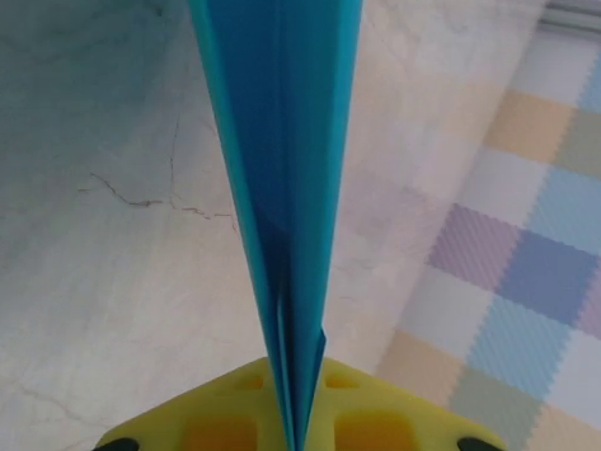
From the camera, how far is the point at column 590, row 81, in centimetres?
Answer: 63.2 cm.
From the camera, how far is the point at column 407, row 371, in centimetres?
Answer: 60.4 cm.
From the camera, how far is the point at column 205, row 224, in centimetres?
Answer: 17.5 cm.
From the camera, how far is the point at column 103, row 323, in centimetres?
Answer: 15.0 cm.
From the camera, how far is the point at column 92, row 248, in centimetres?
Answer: 13.5 cm.
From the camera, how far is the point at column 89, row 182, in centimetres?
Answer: 12.5 cm.
